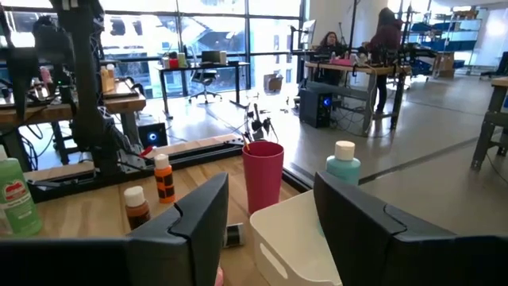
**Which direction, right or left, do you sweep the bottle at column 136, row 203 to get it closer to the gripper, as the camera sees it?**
Right

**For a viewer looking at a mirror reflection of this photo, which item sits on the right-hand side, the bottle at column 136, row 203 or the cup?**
The bottle

